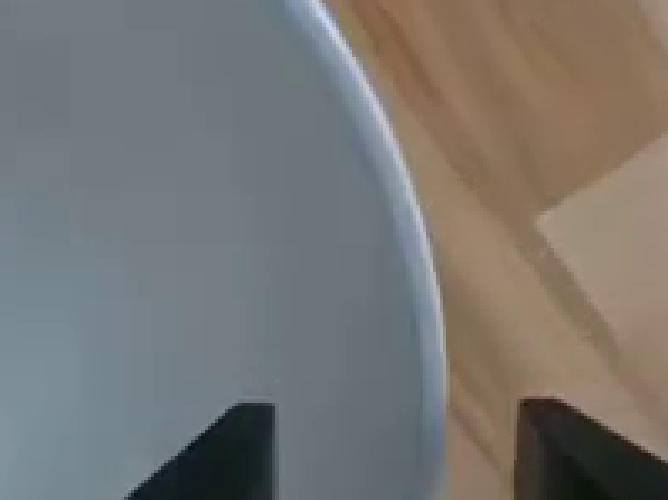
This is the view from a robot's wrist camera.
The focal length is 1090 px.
Which object has the greater depth, the spot at [240, 431] or the spot at [448, 149]? Format: JSON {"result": "spot at [448, 149]"}
Please tell me the depth of the spot at [438, 135] as seen from the camera. In metres, please. Format: JSON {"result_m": 0.181}
The spot at [357, 35] is how far from the camera (metres)? Format: JSON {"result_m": 0.173}
